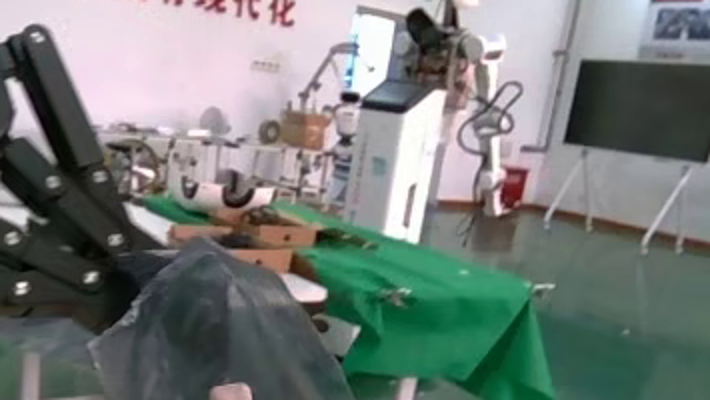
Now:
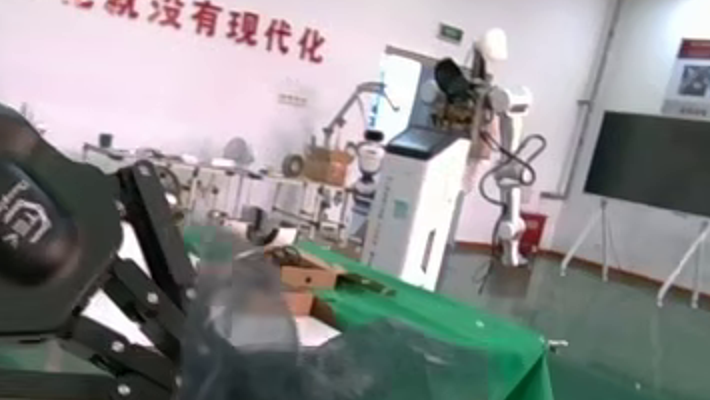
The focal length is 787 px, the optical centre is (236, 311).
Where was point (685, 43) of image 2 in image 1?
out of view
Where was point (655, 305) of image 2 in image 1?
[639, 252]
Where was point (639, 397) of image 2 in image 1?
[628, 343]
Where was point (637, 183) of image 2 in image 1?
[616, 130]
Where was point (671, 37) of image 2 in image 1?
out of view
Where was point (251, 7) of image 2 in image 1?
out of view
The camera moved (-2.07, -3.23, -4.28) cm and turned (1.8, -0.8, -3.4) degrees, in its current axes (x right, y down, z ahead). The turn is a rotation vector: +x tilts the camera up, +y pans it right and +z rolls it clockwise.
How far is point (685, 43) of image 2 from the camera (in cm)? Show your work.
In image 1: out of view, so can't triangulate
Estimated depth ≈ 678.2 cm
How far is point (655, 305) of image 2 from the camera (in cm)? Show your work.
In image 1: (639, 252)
Lens distortion: small
With the camera's turn undone = (639, 252) rotated by (-1.8, 0.8, 3.4) degrees = (654, 301)
Shift in y = 301 - 305 = -4 px, too small to triangulate
Estimated depth ≈ 672.6 cm
